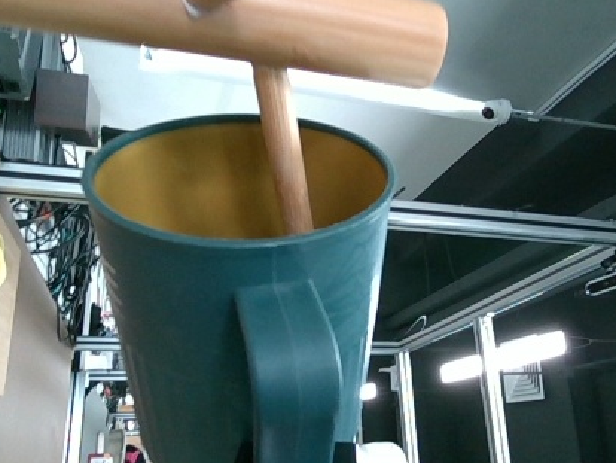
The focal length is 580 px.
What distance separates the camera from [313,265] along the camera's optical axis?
0.124 m

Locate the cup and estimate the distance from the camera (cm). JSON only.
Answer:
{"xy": [188, 325], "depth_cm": 12.8}

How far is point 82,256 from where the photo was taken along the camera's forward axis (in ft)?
5.445

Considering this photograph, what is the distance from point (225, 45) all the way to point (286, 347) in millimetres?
72

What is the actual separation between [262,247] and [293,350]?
0.022 meters

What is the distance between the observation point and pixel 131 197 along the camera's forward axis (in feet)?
0.522

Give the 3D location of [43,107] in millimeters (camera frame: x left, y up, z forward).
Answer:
(374, 175, 839)

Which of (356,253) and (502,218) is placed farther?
(502,218)

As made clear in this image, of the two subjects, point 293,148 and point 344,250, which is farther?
point 293,148

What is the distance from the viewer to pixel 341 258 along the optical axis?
0.127 metres

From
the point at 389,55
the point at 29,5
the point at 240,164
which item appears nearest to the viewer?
the point at 29,5

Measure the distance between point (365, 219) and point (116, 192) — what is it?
67 millimetres

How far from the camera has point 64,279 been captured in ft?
4.945

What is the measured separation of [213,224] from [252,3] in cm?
7.5

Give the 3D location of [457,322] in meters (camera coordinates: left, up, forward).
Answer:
(-0.458, -0.278, 1.736)

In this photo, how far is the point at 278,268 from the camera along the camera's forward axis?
0.398ft

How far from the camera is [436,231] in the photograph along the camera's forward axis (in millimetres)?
996

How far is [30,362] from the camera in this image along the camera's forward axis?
3.881 feet
